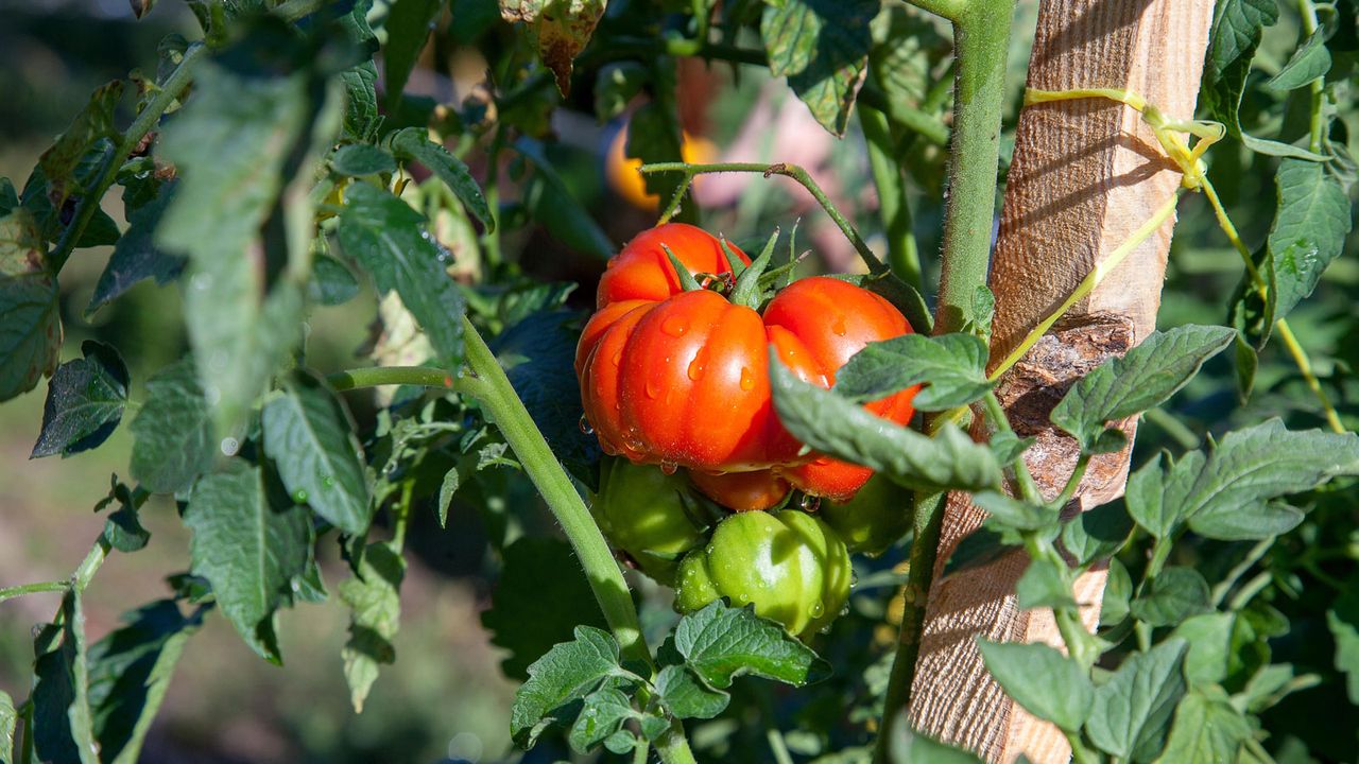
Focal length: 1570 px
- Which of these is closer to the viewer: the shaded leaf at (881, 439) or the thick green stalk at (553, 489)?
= shaded leaf
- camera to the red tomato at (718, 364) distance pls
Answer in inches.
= 17.8
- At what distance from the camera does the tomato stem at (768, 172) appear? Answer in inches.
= 20.3
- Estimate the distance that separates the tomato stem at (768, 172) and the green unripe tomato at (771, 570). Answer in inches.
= 5.2
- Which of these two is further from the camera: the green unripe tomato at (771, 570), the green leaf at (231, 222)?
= green unripe tomato
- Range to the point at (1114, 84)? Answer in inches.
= 17.4
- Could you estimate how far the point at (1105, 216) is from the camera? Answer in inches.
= 17.7
